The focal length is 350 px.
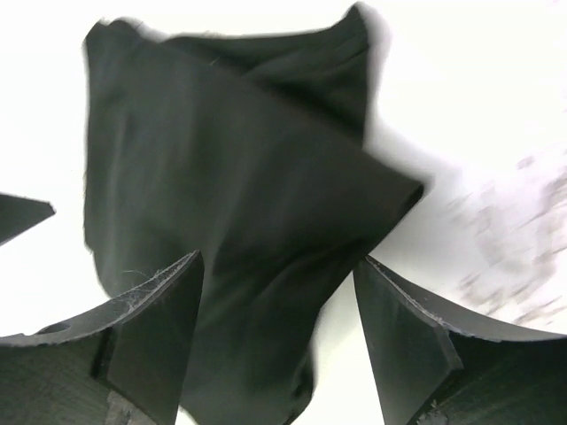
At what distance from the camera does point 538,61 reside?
0.111m

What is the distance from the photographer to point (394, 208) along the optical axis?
0.136 meters

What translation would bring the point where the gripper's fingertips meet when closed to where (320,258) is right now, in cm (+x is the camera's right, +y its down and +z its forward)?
(1.9, -0.1, 0.4)

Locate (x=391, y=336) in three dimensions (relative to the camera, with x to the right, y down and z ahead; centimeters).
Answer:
(3.2, 3.6, 10.0)

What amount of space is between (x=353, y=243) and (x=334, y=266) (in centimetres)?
1.5

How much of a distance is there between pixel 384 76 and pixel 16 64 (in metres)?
0.380

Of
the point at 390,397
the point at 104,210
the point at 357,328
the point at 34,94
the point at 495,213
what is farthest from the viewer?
the point at 34,94

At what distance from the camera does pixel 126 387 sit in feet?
0.250

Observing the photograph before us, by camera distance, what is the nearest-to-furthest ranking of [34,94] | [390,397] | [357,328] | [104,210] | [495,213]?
[390,397], [495,213], [357,328], [104,210], [34,94]

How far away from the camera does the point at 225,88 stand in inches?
6.63

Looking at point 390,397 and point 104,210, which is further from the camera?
point 104,210

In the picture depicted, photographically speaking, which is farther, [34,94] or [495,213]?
[34,94]

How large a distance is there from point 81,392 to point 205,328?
126mm

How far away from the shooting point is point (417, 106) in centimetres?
13.4

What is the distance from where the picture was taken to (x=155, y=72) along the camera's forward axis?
0.196 m

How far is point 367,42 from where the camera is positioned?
141 millimetres

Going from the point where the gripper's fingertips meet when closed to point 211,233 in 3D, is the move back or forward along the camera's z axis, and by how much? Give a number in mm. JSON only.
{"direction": "forward", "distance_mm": 30}

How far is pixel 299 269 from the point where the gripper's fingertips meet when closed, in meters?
0.014

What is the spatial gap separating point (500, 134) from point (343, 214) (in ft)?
0.206

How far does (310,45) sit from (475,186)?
9.1 cm

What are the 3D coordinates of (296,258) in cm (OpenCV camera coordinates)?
(0.7, 2.0, 15.7)

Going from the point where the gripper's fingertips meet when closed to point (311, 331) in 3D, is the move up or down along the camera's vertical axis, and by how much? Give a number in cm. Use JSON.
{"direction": "down", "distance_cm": 3.5}

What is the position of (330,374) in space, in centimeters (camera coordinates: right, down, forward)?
(2.5, 8.2, 17.6)

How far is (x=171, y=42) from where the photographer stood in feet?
0.633

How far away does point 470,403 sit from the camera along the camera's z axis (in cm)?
6.1

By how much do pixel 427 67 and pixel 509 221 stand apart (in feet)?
0.210
